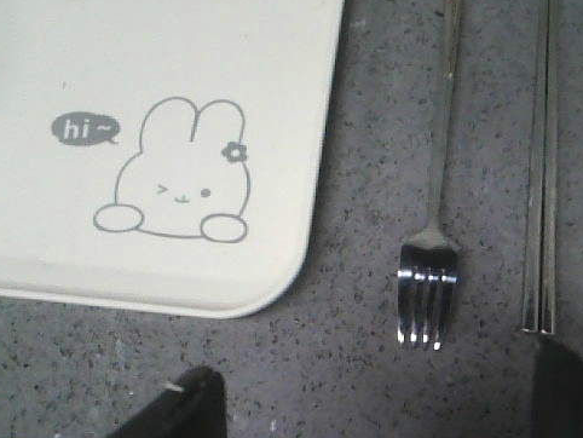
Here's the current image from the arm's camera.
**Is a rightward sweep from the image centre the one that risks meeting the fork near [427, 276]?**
yes

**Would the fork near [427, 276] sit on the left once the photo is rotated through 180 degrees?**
yes

